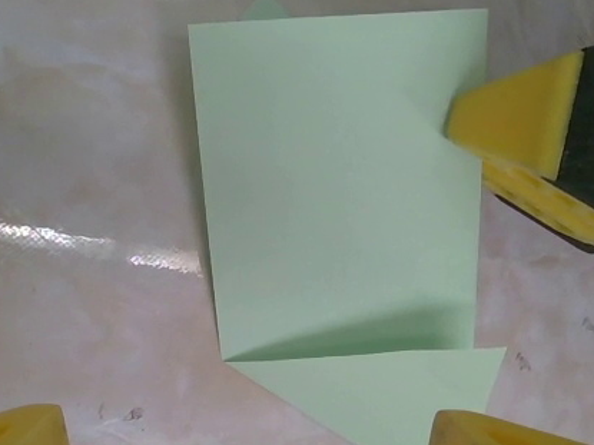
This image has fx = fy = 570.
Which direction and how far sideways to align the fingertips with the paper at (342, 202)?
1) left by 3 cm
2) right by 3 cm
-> 2
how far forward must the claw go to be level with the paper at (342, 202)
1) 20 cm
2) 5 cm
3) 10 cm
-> 3
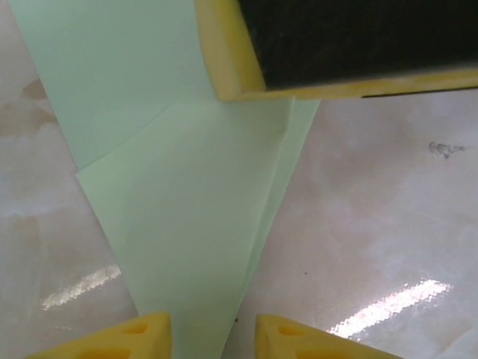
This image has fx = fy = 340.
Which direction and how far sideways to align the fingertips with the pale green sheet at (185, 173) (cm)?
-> Left by 1 cm
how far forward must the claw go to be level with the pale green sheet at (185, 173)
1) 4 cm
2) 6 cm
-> 1
